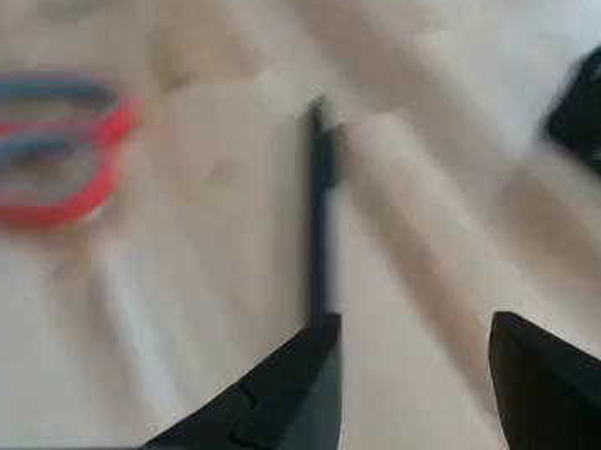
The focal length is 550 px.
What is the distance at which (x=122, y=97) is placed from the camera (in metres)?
0.22

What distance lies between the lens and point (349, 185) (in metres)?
0.21

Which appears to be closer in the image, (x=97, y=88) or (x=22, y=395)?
(x=22, y=395)

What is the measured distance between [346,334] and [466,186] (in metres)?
0.09

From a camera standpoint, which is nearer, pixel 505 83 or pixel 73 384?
pixel 73 384

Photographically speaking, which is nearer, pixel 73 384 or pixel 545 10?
pixel 73 384

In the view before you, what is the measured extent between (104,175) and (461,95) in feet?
0.53

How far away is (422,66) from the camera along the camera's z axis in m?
0.26

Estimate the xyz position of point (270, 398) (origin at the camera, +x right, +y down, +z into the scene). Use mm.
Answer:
(-4, 22, 70)

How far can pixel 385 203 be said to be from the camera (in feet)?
0.69

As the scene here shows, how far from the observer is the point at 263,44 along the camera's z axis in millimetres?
260

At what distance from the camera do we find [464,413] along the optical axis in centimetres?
16.2

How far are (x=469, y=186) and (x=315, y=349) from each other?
15.3cm

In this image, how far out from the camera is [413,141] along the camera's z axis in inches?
9.12

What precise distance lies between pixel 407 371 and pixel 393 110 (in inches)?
4.78

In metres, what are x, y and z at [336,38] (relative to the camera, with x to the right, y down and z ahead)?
(0.018, -0.091, 0.270)

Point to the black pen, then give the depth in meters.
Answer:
[320, 215], 0.202 meters

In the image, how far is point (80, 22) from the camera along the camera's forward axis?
0.26 metres
